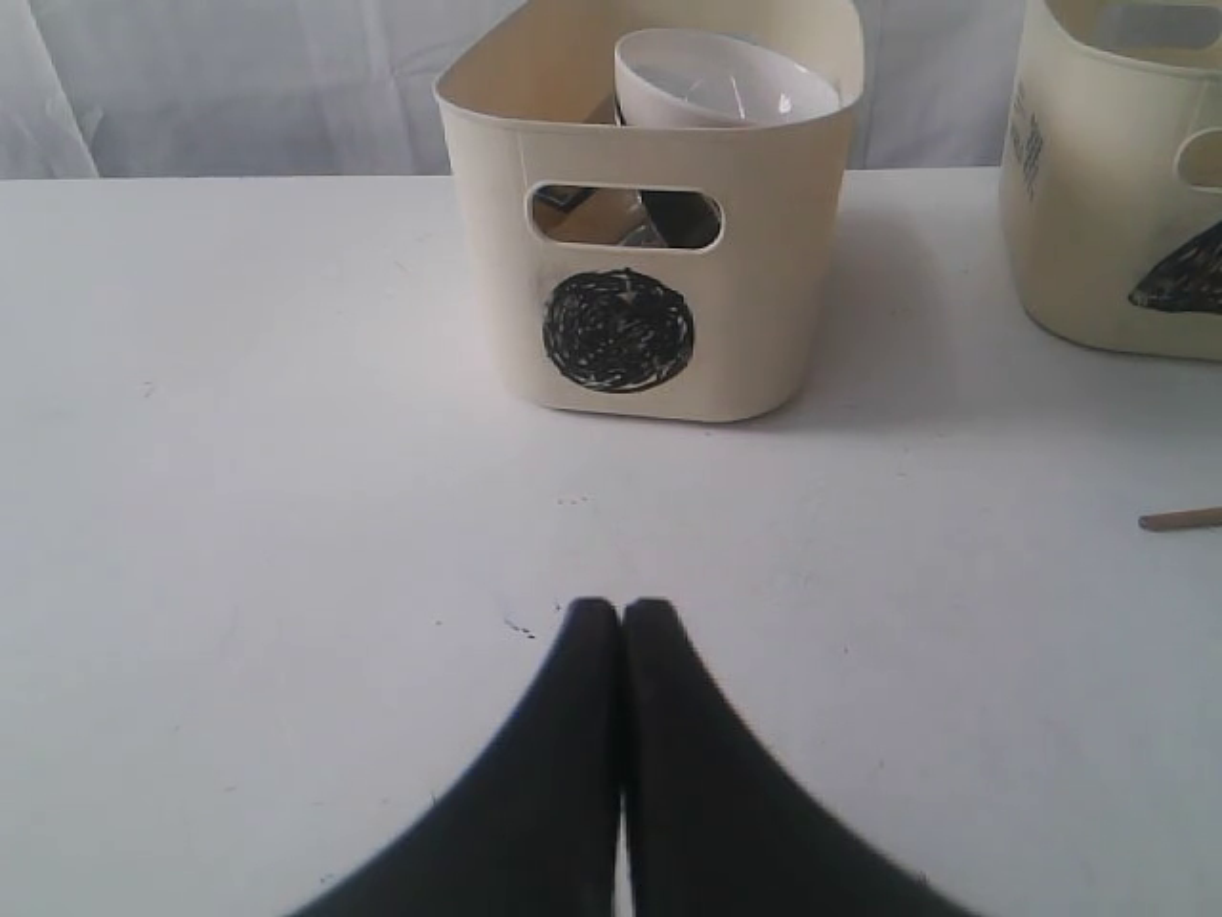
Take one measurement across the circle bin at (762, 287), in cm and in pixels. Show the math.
Real span ≈ 15.3 cm
Edge pixels: (464, 212), (835, 212)
Span in pixels = 835 − 464 = 371 px
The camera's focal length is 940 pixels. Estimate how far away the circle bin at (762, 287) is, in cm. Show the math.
Depth = focal length × real span ÷ span in pixels = 940 × 15.3 ÷ 371 = 38.8 cm
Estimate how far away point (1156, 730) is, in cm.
29.8
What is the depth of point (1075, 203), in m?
0.451
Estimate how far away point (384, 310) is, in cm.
53.9
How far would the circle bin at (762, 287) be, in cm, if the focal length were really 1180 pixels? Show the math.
Depth = focal length × real span ÷ span in pixels = 1180 × 15.3 ÷ 371 = 48.7 cm
